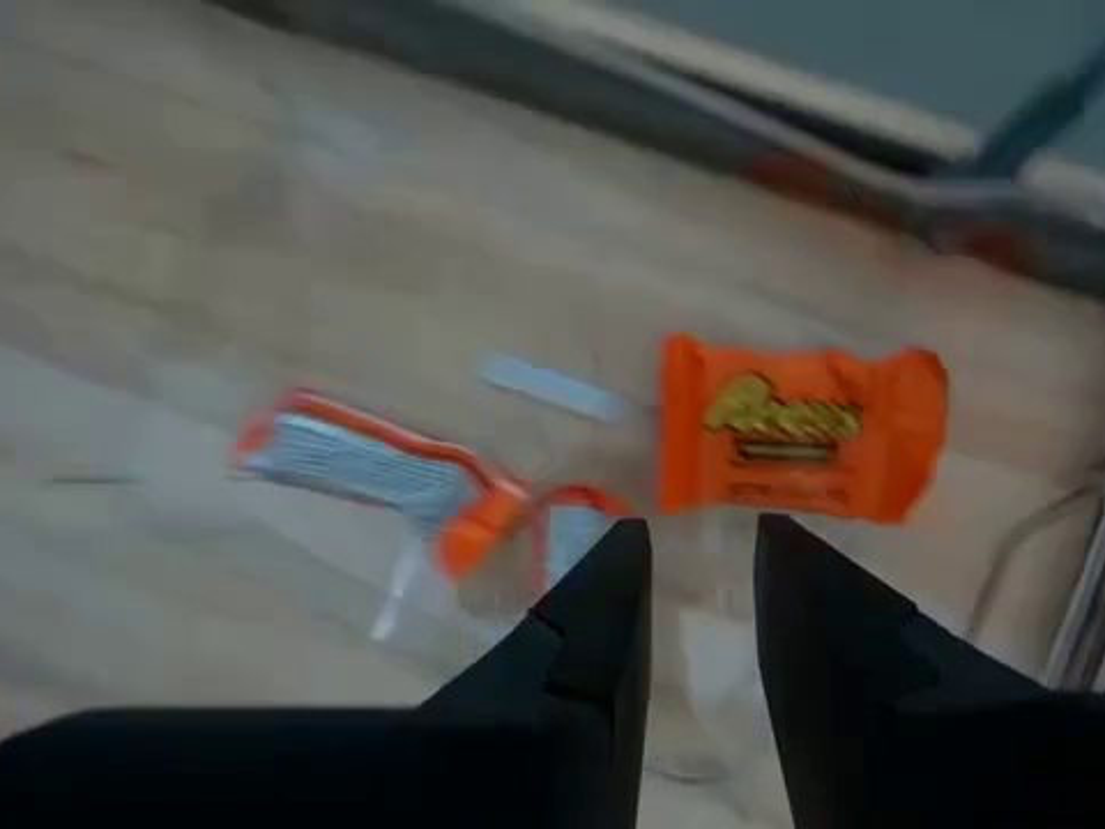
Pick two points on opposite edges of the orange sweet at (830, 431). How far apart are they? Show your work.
Real span ≈ 7.9 cm
Endpoints: (658, 422), (944, 437)
Span in pixels = √((944 - 658)² + (437 - 422)²) = 286 px
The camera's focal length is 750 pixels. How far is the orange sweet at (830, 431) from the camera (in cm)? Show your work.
Distance from the camera = focal length × real span / span in pixels = 750 × 7.9 / 286 = 20.7 cm
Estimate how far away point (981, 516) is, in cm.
23.1
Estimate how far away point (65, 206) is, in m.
0.242
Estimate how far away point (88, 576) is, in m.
0.230
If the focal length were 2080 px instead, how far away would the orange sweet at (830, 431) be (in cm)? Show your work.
Distance from the camera = focal length × real span / span in pixels = 2080 × 7.9 / 286 = 57.5 cm
